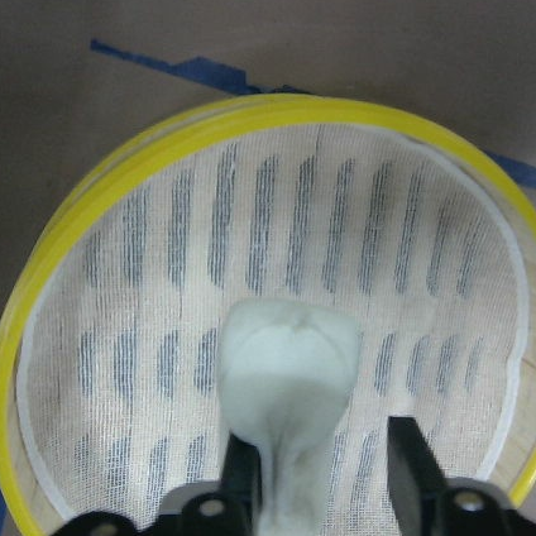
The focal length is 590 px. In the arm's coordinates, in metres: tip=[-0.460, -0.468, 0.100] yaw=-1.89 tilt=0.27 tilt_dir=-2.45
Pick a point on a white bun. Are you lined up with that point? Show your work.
White bun: at (290, 359)
Going straight down, the gripper lands at: (317, 446)
Offset right in the picture ≈ -0.003 m
Offset up in the picture ≈ 0.020 m
Picture right, in the arm's axes = (cos(yaw), sin(yaw)) = (cos(-1.89), sin(-1.89)) = (-0.314, -0.949)
Picture up, in the arm's axes = (-sin(yaw), cos(yaw)) = (0.949, -0.314)
Move = offset right × picture right + offset up × picture up = -0.003 × (-0.314, -0.949) + 0.020 × (0.949, -0.314) = (0.020, -0.003) m
New position = tip + move = (-0.460, -0.468) + (0.020, -0.003) = (-0.440, -0.471) m
Distance to move = √(0.020² + (-0.003)²) = 0.02022 m
Lined up (within 0.02 m)? 0.02022 ≥ 0.02, so no
